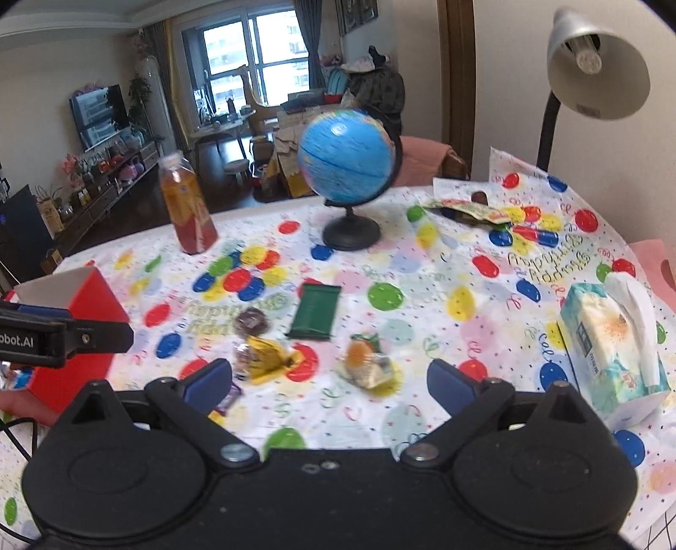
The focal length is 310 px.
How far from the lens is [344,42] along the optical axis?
3.119m

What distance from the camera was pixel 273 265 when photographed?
48.6 centimetres

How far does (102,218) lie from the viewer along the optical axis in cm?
265.0

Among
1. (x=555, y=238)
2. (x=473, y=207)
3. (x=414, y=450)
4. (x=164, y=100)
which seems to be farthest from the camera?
(x=164, y=100)

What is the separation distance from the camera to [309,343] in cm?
36.1

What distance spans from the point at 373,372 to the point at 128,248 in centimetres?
61.6

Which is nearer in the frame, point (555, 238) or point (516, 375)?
point (516, 375)

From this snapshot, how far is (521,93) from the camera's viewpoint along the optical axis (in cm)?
66.1

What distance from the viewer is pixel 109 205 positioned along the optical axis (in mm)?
2666

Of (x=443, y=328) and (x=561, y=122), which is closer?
(x=443, y=328)

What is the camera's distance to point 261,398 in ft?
1.020

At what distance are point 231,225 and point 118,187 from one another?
10.867ft

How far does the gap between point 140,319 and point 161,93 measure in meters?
4.795

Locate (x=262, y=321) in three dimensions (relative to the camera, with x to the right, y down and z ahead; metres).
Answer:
(-0.084, 0.041, 0.376)

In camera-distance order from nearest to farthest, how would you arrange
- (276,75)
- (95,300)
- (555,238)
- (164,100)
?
(95,300) < (555,238) < (164,100) < (276,75)

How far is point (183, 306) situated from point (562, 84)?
60.0 cm

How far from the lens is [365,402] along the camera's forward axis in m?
0.294

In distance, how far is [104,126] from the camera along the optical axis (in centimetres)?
277.6

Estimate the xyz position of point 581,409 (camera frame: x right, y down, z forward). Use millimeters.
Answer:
(70, 34, 62)

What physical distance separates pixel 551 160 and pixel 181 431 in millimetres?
906

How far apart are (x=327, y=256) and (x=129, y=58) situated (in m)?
5.106

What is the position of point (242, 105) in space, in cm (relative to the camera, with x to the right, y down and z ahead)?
(-132.4, -269.1, 396.7)

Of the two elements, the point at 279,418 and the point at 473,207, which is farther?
the point at 473,207
